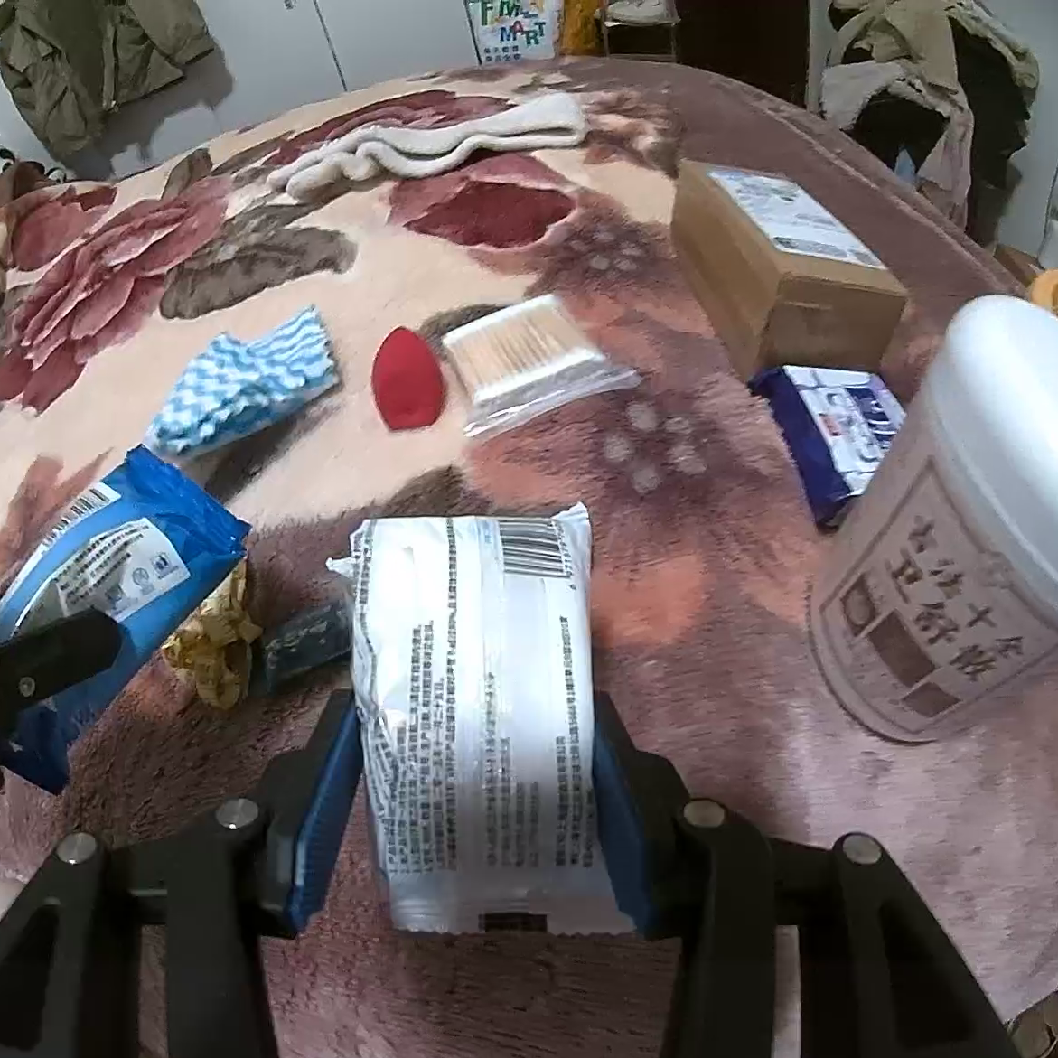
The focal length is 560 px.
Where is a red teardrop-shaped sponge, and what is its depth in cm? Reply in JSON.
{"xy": [407, 381], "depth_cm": 28.1}
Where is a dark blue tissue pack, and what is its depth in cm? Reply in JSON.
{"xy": [839, 422], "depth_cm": 21.6}
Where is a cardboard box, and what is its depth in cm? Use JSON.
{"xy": [789, 287], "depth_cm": 20.6}
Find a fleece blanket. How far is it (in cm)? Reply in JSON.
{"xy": [56, 312], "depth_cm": 60.7}
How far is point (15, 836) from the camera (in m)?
0.214
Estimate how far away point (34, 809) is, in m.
0.221
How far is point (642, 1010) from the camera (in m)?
0.132
